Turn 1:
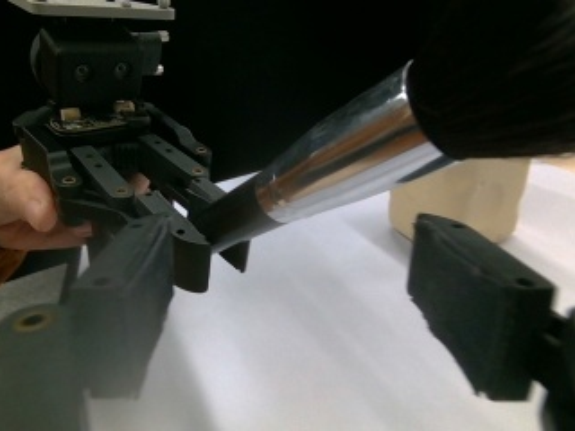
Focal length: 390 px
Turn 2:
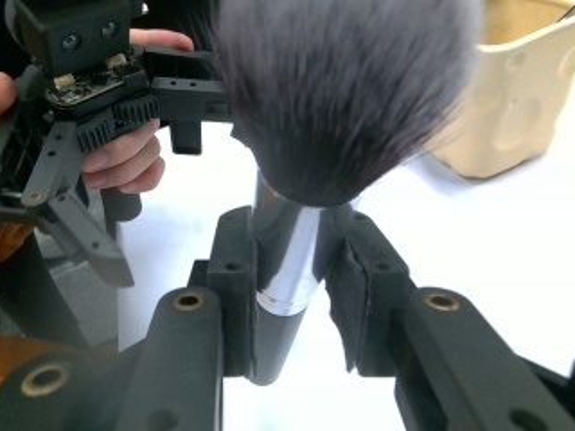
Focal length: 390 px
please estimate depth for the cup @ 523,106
That's 26.8cm.

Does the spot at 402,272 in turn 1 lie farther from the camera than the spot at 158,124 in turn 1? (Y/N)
Y

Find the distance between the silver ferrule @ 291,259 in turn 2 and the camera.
Looks like 8.6cm.

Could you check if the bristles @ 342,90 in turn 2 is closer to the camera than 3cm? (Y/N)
N

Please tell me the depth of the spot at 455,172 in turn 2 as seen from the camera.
Approximately 32.4cm.

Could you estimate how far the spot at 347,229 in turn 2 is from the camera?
8.6cm from the camera.

